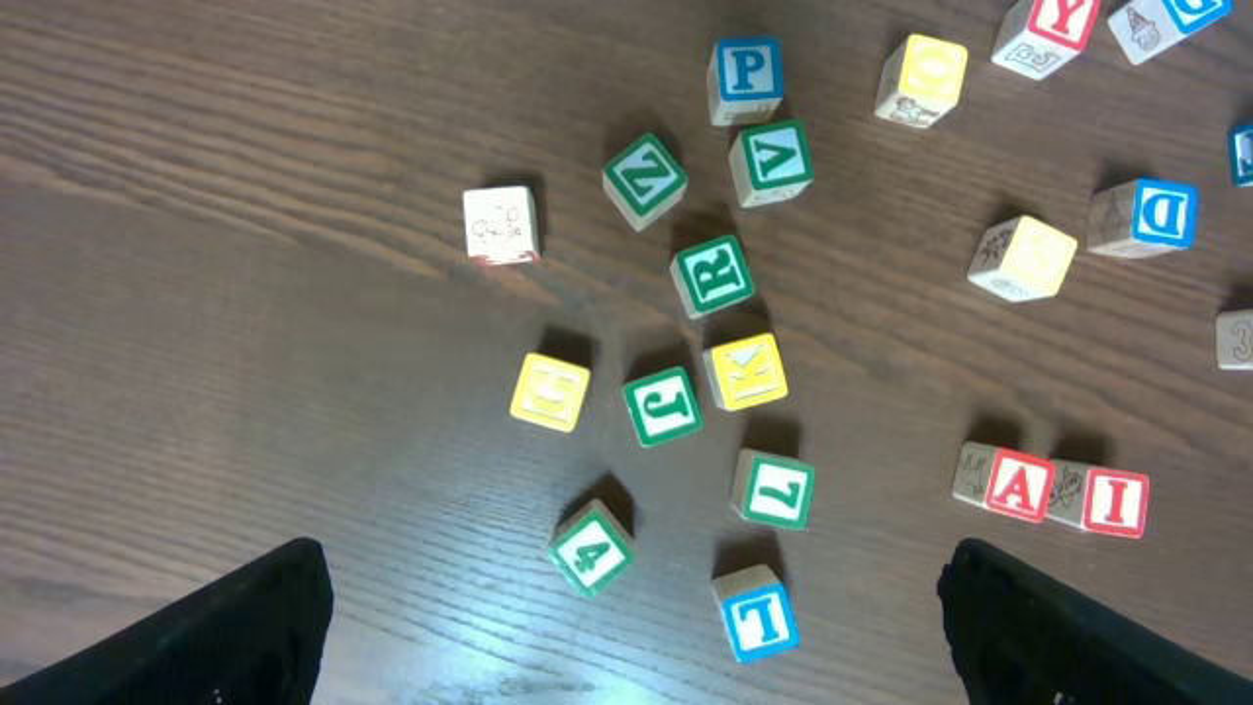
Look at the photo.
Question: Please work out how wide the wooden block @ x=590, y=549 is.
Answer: 34 mm

